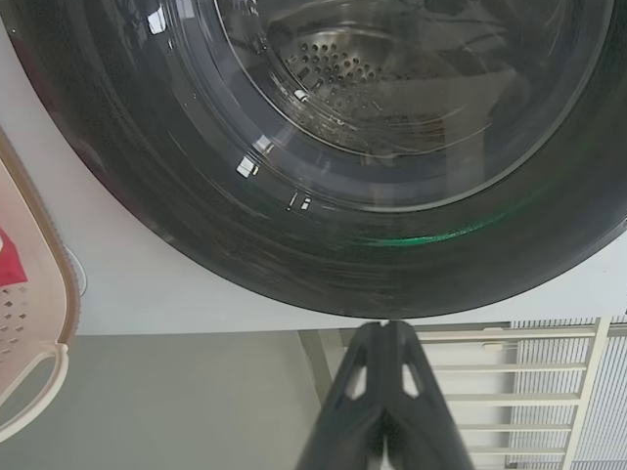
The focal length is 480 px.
measured depth of pixel (22, 379) (cm):
47.0
farther from viewpoint pixel (46, 429) vs pixel (494, 158):
pixel (46, 429)
depth at pixel (101, 148) (cm):
39.4
